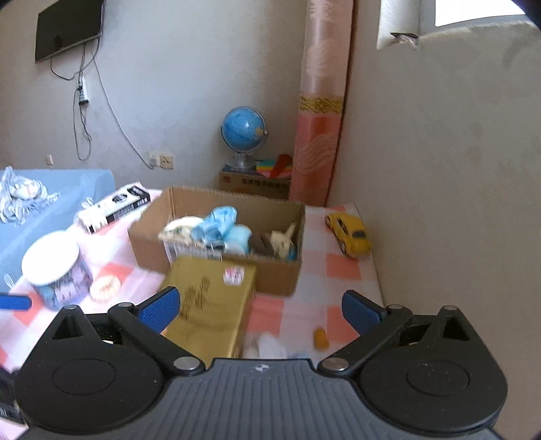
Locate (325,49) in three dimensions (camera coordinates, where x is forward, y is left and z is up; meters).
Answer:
(0.625, -0.200, 0.574)

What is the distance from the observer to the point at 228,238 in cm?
34.7

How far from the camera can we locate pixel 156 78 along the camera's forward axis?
3.578ft

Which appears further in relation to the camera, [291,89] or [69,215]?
[291,89]

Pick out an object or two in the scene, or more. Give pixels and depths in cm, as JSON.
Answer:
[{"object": "cardboard box", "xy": [277, 278], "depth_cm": 29.6}, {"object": "brown scrunchie", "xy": [259, 244], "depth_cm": 34.1}, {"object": "cream scrunchie", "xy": [105, 288], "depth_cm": 29.3}, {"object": "gold tissue pack", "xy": [210, 305], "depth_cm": 22.9}, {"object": "yellow toy car", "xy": [350, 237], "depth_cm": 38.9}, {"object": "white-lidded jar", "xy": [54, 267], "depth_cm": 23.3}]

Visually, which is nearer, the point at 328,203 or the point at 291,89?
the point at 328,203

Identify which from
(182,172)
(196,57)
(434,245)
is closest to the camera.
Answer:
(434,245)

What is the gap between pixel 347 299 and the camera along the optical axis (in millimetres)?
121

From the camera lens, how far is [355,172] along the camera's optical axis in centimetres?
58.5

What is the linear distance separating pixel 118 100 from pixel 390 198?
1507 millimetres

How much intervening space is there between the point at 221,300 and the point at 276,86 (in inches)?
45.19

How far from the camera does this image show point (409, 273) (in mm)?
266

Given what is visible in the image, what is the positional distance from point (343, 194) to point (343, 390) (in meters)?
0.707

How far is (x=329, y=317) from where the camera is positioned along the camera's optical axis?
0.295m

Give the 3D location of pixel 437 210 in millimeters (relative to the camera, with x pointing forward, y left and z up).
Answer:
(224, -188, 23)

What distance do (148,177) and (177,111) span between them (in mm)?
472

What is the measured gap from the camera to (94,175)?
31.22 inches

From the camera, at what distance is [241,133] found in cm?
103.4
